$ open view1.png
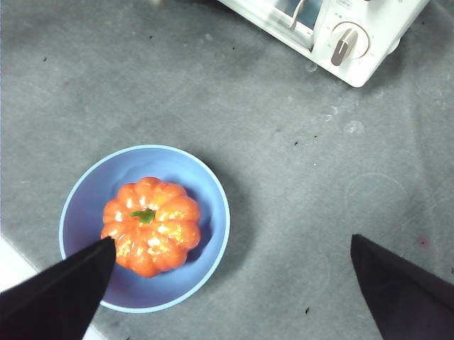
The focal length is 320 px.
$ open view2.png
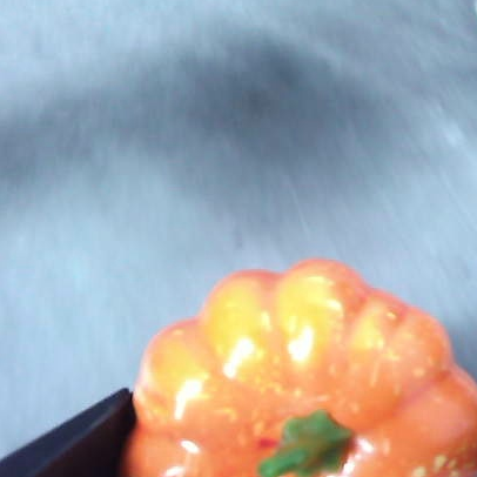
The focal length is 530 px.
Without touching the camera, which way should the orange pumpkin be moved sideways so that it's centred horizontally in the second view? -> Left.
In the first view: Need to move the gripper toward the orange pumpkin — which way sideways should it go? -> Left.
